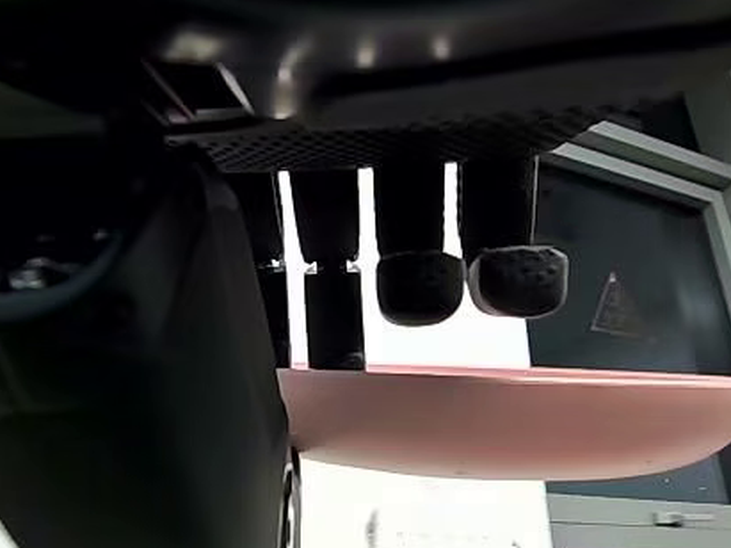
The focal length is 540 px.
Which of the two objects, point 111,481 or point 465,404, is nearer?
point 111,481

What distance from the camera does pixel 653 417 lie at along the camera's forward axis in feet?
0.362

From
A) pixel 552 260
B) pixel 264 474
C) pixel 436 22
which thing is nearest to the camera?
pixel 436 22

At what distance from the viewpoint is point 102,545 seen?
59 millimetres

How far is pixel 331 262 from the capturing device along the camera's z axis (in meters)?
0.140

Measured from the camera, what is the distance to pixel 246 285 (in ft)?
0.226

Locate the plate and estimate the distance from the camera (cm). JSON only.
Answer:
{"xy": [532, 424], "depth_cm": 9.9}

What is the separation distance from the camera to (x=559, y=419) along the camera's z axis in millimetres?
100

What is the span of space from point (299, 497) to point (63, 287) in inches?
3.20

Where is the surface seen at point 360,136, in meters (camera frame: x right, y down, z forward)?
(-0.001, -0.022, 0.088)

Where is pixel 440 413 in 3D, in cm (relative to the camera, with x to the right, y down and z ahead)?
(1.4, 2.7, 10.1)

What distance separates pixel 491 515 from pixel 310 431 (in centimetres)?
70.6

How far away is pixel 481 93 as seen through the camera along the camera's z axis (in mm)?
63

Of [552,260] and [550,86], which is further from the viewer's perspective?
[552,260]

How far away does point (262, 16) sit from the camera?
49mm

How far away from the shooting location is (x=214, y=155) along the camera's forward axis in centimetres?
8.6

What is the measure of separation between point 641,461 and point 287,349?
8.4 cm

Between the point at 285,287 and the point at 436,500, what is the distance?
0.634 meters
